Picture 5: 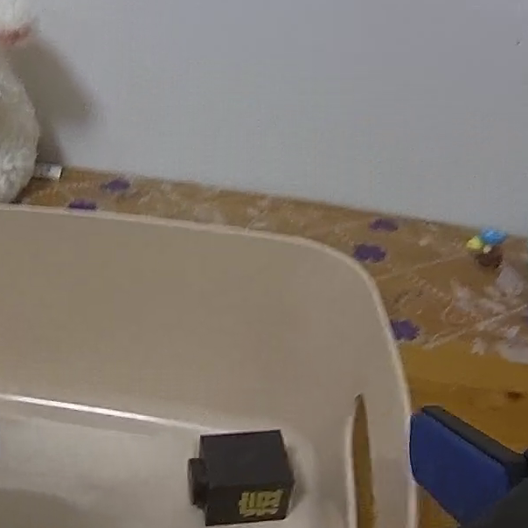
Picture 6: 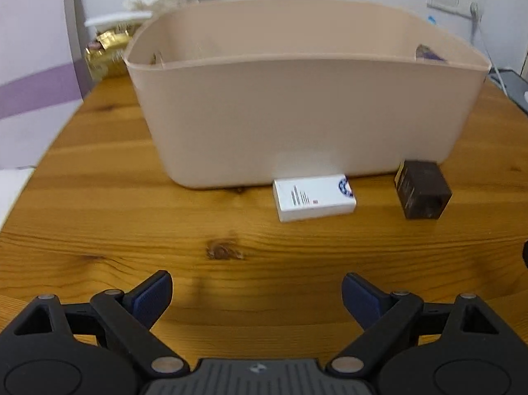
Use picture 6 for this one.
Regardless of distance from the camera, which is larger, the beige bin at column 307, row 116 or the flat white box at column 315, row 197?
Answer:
the beige bin
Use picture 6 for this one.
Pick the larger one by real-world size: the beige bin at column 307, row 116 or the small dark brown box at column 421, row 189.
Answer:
the beige bin
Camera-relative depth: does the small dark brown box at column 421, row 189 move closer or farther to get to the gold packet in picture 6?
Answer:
farther
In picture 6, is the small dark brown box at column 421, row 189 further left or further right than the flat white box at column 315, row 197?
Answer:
right
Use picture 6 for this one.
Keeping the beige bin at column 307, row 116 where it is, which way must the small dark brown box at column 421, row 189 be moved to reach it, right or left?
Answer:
left
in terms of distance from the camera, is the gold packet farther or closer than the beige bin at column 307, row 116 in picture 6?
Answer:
farther
